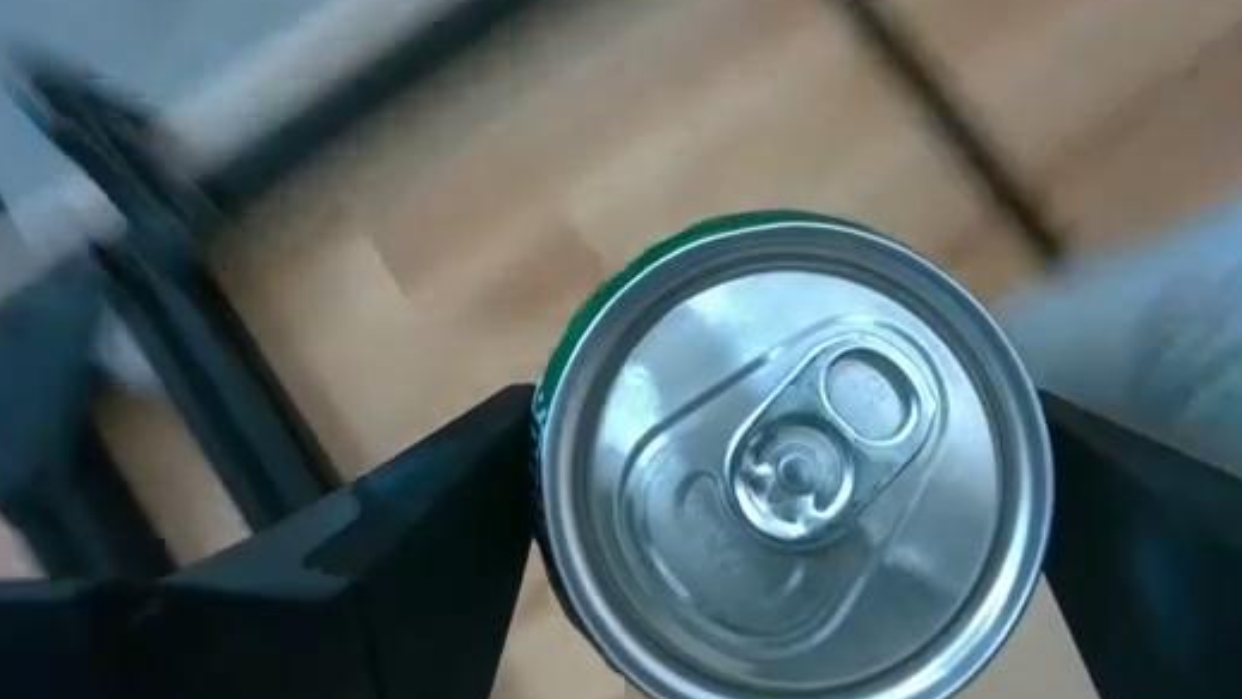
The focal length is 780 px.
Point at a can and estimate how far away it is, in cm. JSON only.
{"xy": [793, 458], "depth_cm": 8.2}
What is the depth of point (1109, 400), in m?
0.229
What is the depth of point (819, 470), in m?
0.082
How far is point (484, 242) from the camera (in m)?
0.243
